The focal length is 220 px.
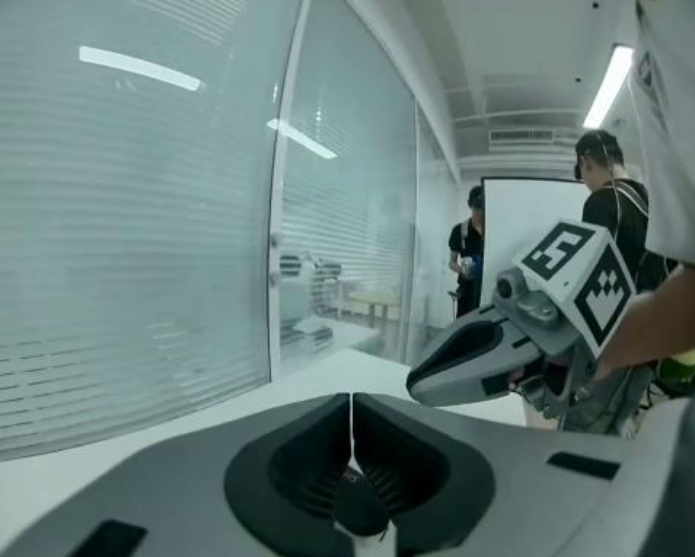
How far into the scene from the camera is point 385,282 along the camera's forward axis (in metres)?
1.19

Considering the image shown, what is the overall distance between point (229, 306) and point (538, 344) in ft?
1.79

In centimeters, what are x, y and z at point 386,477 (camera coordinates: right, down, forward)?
(1.7, 8.4, 7.1)

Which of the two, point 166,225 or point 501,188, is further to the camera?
point 501,188

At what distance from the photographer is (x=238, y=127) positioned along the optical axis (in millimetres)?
458

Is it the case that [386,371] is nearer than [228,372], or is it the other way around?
[228,372]

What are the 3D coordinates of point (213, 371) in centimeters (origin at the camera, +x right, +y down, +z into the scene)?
(-31.1, 21.0, 43.8)

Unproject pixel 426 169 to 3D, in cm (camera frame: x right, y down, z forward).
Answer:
(65.3, -91.9, 170.2)

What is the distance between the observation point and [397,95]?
1.25 m

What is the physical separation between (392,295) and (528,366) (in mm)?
1175

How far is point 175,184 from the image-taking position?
1.181 feet

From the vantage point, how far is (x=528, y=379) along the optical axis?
12.1 cm

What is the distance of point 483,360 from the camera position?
0.14 metres

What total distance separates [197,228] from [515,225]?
1.52 m

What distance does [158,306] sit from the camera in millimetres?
346

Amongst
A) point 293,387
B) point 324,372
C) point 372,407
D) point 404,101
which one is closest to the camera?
point 372,407

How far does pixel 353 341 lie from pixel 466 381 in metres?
0.84

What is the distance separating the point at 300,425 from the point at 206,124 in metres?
0.59

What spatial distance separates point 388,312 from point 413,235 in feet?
1.98

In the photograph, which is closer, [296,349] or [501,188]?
[296,349]

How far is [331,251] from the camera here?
31.29 inches

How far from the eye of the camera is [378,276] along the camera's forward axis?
3.648 ft

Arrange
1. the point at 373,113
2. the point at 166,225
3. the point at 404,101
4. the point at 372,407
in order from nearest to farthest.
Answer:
the point at 372,407 → the point at 166,225 → the point at 373,113 → the point at 404,101
